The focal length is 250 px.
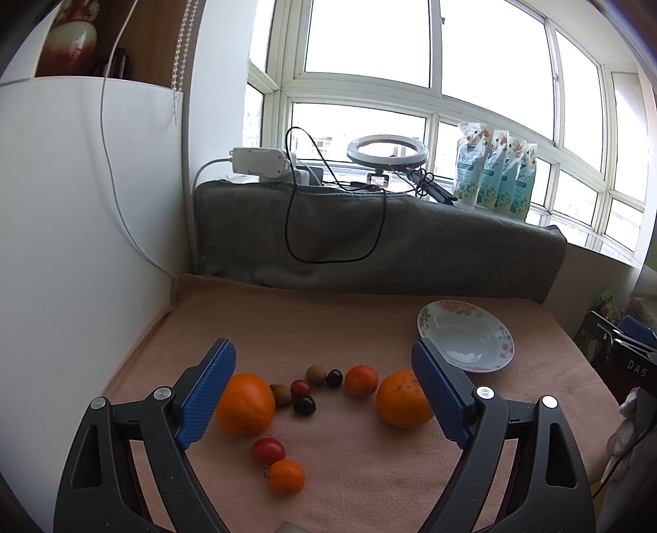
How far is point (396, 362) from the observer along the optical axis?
33.2 centimetres

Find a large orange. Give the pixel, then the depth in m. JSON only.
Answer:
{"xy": [245, 404], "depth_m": 0.204}

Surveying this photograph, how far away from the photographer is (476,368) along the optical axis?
0.946ft

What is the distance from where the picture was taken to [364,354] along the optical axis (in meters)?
0.344

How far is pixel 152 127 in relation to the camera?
26.5 centimetres

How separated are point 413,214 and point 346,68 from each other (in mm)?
957

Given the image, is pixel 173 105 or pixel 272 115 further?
pixel 272 115

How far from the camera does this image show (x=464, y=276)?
1.440 ft

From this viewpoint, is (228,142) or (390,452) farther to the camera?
(228,142)

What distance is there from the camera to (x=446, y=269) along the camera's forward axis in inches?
16.79

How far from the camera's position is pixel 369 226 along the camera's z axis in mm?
404

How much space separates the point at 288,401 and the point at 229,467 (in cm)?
10.5

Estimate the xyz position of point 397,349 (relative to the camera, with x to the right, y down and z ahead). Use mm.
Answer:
(110, 116, 355)

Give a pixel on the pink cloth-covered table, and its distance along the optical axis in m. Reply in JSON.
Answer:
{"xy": [370, 472], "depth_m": 0.187}

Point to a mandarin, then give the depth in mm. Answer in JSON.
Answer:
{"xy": [360, 380], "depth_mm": 271}

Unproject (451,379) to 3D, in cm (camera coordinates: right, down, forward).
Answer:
(4.6, 3.8, 7.6)

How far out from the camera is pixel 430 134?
97.6 centimetres

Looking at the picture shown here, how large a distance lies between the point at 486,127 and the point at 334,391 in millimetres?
656

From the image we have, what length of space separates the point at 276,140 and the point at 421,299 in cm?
94.1

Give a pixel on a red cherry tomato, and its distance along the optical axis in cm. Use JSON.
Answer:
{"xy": [301, 386], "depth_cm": 27.2}

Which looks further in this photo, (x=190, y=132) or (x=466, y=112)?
(x=466, y=112)

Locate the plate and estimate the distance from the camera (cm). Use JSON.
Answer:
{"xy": [466, 334], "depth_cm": 37.9}
